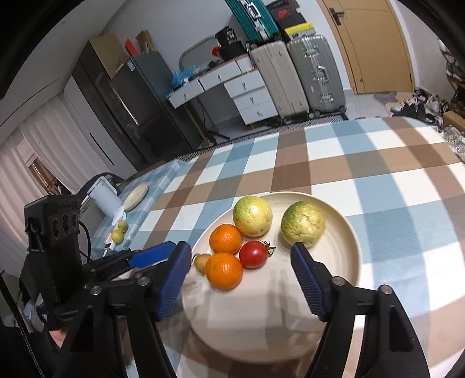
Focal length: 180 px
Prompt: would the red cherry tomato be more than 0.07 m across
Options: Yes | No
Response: No

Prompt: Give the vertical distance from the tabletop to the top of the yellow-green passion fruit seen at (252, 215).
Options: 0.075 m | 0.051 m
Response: 0.051 m

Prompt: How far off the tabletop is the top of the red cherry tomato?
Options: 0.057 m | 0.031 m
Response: 0.031 m

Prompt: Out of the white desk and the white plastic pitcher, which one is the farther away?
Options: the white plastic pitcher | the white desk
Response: the white desk

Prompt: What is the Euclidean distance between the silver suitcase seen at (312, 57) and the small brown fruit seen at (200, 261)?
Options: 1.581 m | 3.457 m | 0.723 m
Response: 1.581 m

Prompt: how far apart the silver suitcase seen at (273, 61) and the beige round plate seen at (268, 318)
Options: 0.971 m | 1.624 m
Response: 1.624 m

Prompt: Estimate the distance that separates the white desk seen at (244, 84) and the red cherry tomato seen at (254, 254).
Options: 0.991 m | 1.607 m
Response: 1.607 m

